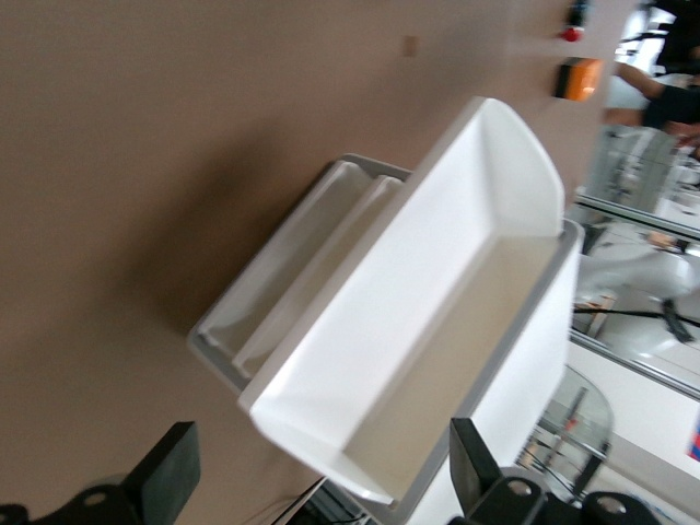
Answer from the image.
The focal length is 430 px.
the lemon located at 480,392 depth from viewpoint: lemon not found
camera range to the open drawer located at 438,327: 38.0 cm
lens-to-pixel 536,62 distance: 83.8 cm
